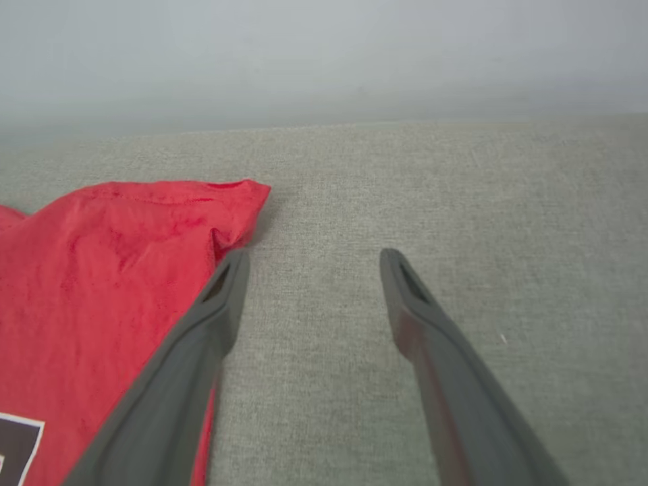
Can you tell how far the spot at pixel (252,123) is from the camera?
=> approx. 41.0 centimeters
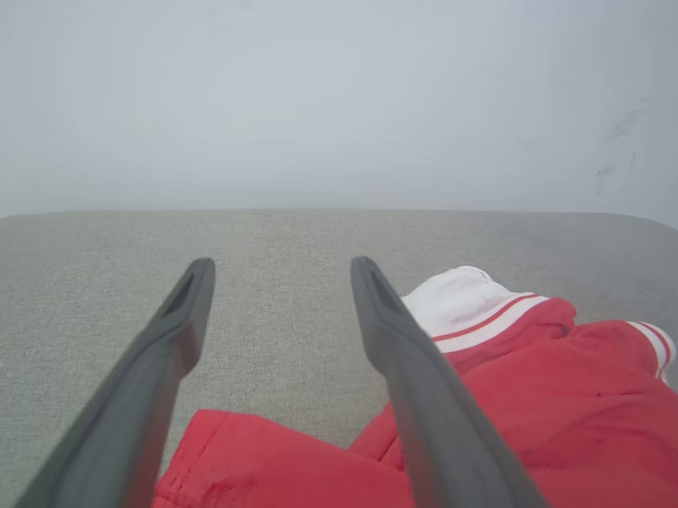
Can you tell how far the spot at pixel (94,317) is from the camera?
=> approx. 26.7 centimeters
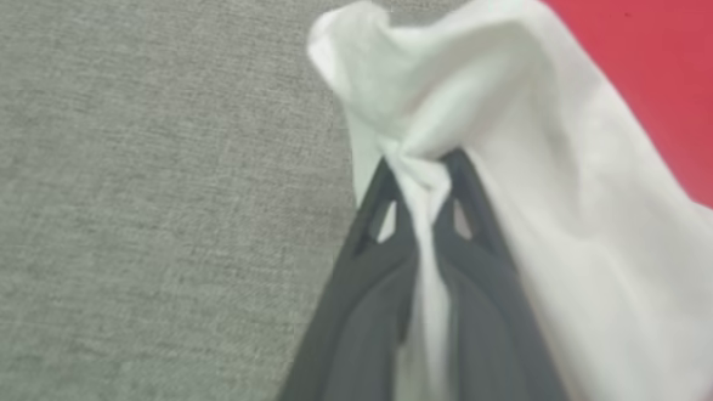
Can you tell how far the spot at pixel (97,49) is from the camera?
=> approx. 18.3 centimeters
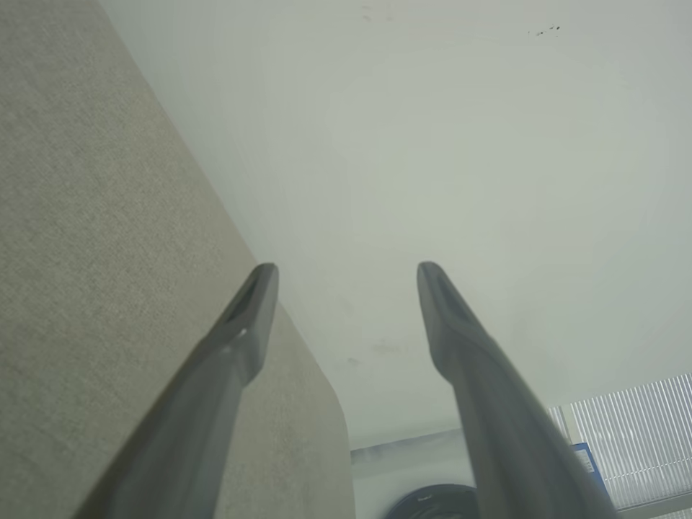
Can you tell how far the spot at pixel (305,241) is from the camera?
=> approx. 68.8 centimeters
